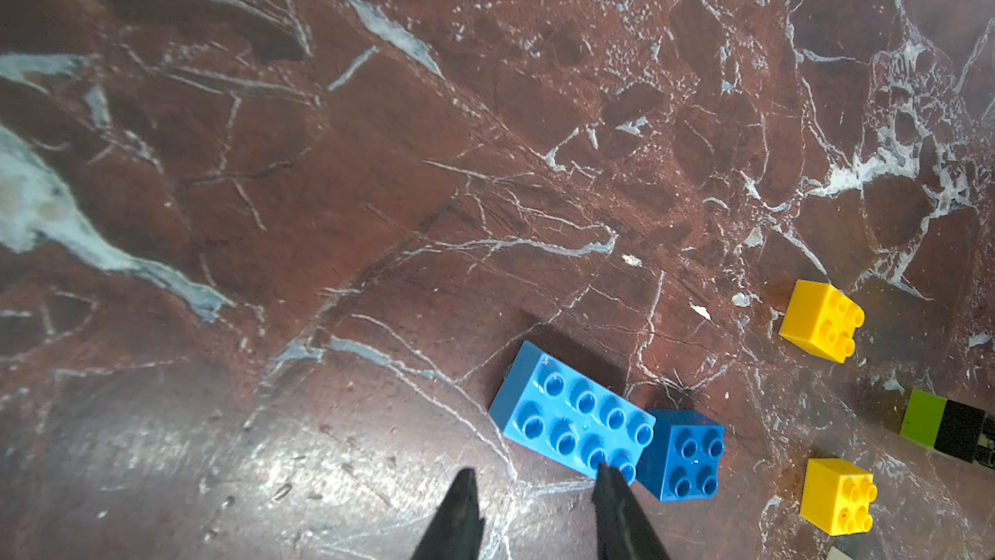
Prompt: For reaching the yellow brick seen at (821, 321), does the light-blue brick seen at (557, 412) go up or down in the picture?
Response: Up

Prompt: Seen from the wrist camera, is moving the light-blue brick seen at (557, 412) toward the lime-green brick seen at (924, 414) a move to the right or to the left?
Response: Right

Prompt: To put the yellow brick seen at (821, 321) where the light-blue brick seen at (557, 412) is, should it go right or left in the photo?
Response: Left

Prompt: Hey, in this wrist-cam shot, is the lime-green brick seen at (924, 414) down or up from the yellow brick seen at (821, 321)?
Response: Down

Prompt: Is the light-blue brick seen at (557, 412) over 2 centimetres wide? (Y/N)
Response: Y

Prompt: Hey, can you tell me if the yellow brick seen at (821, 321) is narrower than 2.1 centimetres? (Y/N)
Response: N

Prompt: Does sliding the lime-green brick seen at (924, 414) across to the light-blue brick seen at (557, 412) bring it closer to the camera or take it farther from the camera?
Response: Closer

